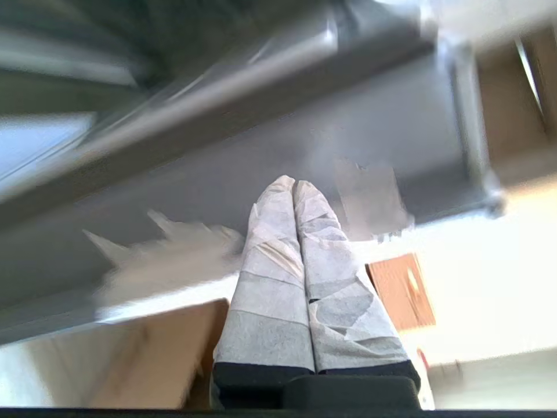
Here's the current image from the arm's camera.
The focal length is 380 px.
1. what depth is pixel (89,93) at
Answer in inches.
around 23.5 inches
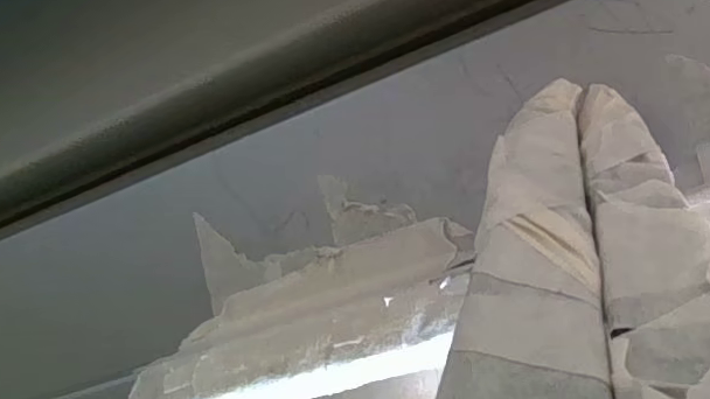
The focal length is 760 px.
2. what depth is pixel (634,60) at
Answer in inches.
around 7.0 inches
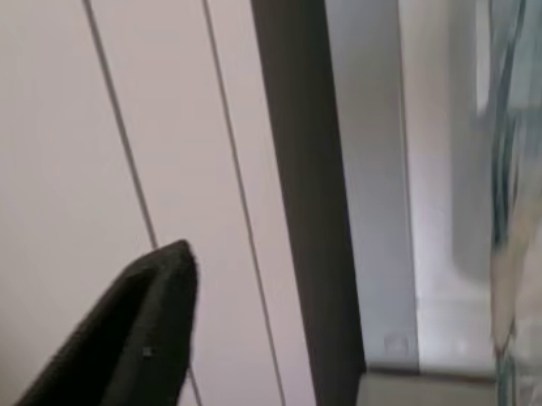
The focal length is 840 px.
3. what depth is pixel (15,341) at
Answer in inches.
around 19.3 inches
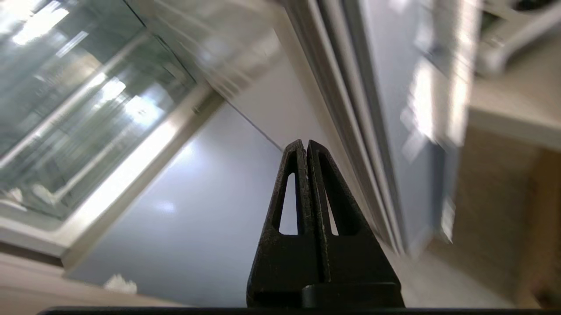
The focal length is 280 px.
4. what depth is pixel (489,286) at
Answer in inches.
around 36.7 inches
